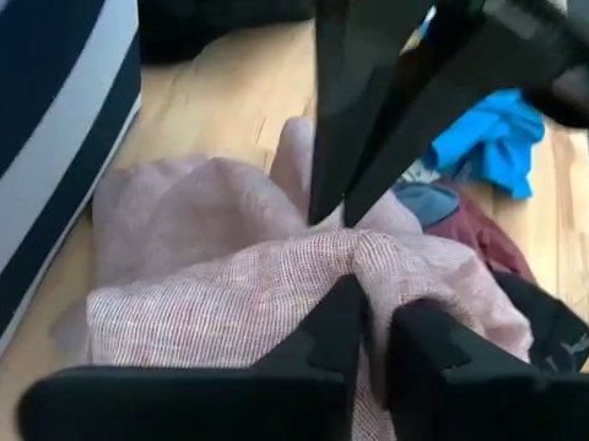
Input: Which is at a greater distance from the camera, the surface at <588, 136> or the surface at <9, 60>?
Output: The surface at <588, 136>.
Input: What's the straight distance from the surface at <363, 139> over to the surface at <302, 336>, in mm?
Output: Approximately 65 mm.
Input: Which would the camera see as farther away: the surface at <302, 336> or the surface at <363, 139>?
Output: The surface at <363, 139>.
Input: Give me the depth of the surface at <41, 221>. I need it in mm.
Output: Approximately 246 mm.
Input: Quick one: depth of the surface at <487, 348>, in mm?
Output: Approximately 61 mm.
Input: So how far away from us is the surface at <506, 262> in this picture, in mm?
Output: Approximately 354 mm.
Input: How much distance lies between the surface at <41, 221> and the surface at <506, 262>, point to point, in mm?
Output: Approximately 365 mm.
